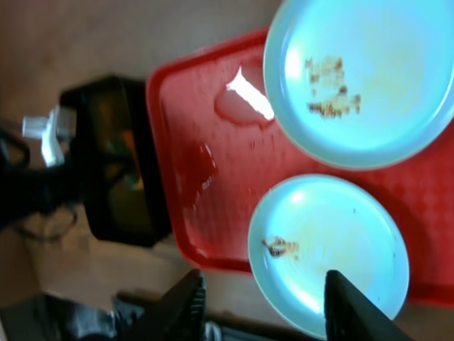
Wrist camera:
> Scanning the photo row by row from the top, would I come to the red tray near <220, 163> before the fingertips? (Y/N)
Y
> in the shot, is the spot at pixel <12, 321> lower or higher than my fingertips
lower
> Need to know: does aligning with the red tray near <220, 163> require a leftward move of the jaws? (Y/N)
Y
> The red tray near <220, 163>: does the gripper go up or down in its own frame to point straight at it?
down
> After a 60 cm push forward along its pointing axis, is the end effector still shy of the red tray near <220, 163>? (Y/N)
N
